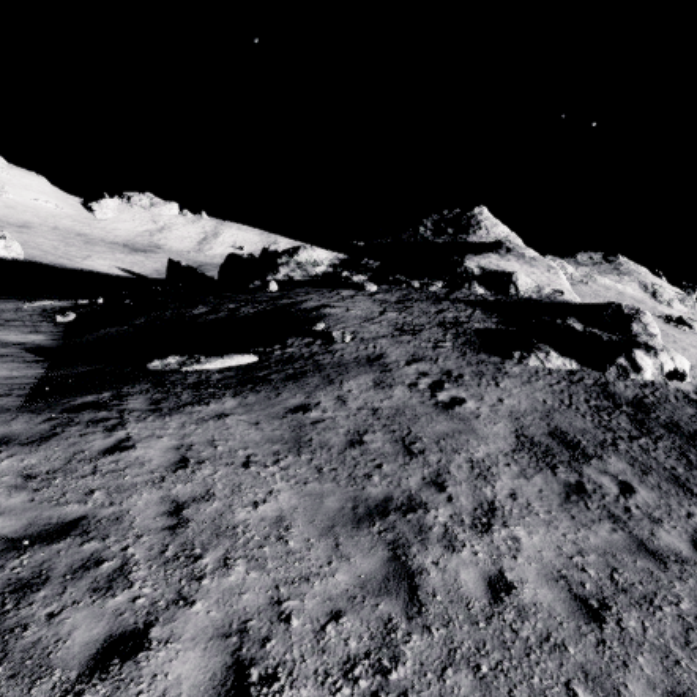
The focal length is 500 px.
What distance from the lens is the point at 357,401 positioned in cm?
1209

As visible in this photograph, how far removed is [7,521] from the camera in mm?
5638

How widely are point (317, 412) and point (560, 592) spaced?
19.9 feet

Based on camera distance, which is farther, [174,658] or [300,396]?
[300,396]

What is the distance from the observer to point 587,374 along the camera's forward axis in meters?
17.6

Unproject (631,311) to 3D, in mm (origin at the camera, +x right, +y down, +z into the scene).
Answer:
(13630, -1773, 24548)

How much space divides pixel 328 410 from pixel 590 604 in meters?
6.40

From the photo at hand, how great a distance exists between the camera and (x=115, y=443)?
8.01m

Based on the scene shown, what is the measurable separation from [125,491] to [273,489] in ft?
6.67

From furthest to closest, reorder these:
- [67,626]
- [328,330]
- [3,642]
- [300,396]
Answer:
[328,330] → [300,396] → [67,626] → [3,642]

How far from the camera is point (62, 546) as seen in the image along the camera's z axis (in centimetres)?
539

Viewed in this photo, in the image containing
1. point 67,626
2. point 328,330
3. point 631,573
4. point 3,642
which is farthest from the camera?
point 328,330

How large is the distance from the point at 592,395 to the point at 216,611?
13877 mm

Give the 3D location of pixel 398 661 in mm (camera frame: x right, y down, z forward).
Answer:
(457, 2898, 4683)

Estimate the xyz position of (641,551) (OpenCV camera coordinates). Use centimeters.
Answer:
(429, 298, 749)

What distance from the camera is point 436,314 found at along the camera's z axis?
24.3 meters

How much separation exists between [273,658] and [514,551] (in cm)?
378

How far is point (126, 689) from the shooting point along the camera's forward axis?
3909 mm

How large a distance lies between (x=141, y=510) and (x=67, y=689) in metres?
2.63

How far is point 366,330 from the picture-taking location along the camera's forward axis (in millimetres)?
19559

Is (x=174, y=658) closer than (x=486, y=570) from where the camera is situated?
Yes

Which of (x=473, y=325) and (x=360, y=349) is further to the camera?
(x=473, y=325)

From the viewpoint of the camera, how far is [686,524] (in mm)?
8617
